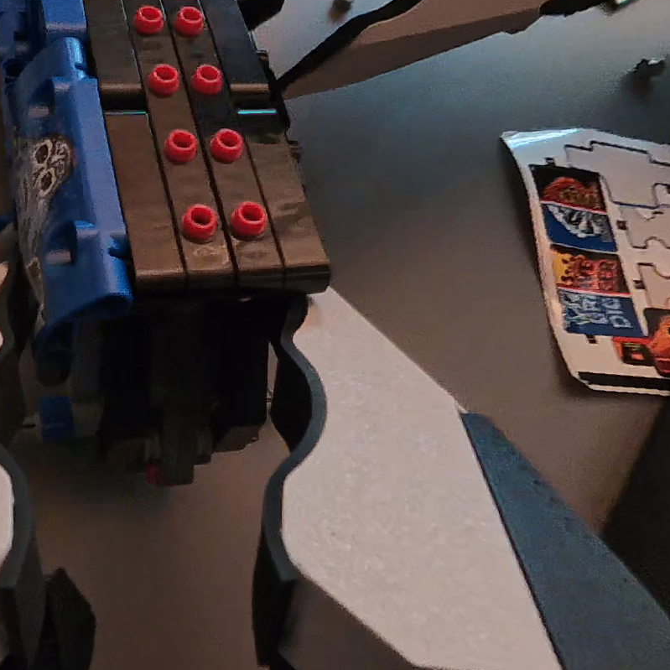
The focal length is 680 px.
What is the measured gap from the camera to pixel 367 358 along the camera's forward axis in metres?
0.108

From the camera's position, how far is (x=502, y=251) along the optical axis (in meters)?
0.260

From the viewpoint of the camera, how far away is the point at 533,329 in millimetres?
251

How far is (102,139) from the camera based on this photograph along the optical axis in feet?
0.352
